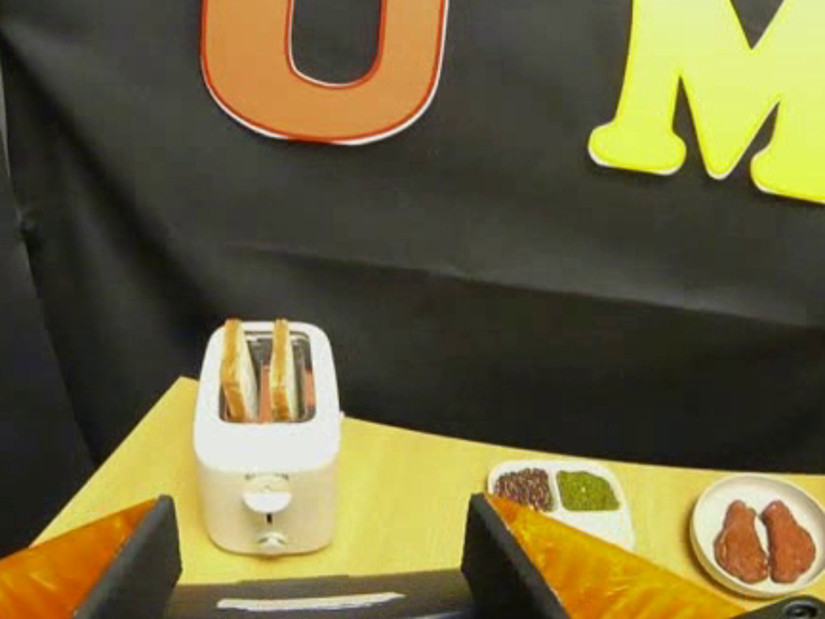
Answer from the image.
What's the distance from my viewpoint to the white toaster in cm?
42.2 cm
Compared to 4.7 cm, is the white toaster wider?
Yes
Give me the range from the camera to the small divided dish. I need it in cm.
55.6 cm
